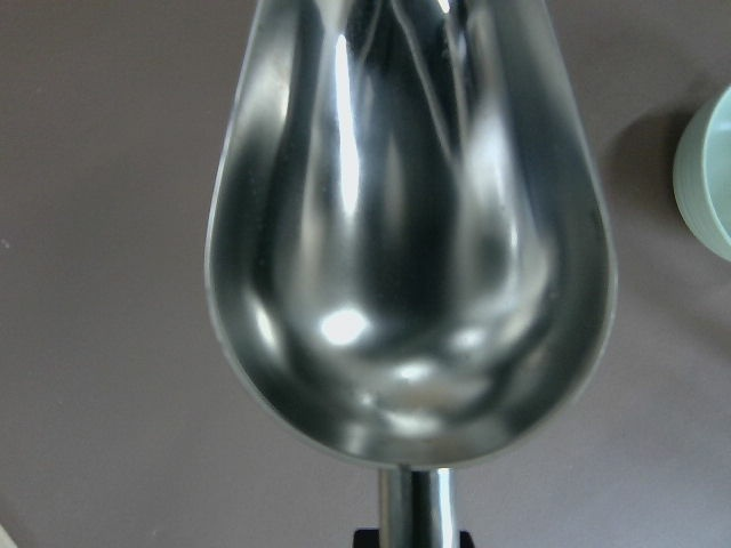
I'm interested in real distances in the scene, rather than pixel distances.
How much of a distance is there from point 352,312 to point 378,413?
2.9 centimetres

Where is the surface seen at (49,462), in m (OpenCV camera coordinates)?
(-0.181, 0.109, 0.301)

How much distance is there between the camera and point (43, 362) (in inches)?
11.91

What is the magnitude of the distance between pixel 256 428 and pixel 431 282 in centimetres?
21.1

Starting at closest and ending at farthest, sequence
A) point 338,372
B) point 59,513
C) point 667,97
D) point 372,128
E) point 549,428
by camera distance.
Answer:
point 338,372 → point 372,128 → point 59,513 → point 549,428 → point 667,97

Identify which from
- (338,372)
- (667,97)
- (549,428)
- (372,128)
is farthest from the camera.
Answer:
(667,97)

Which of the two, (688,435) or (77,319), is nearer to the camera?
(77,319)

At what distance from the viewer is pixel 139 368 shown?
1.020 ft

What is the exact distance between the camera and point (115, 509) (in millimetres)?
306

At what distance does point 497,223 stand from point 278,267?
0.067 meters

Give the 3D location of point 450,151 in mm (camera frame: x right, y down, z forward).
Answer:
(26, -37, 163)

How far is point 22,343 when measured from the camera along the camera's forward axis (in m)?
0.301

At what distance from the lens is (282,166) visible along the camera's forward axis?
0.525 feet

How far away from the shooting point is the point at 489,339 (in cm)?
14.8

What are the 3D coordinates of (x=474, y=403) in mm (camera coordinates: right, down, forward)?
(28, 34, 138)

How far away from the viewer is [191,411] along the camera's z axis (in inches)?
12.39

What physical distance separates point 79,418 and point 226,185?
21.6 centimetres

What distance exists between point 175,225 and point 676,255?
33.8 cm

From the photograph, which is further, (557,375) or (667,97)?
(667,97)

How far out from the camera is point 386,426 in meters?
0.131

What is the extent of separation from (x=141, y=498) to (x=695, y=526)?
1.211ft

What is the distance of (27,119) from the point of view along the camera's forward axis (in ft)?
1.003

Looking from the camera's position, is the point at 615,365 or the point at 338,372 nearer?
the point at 338,372
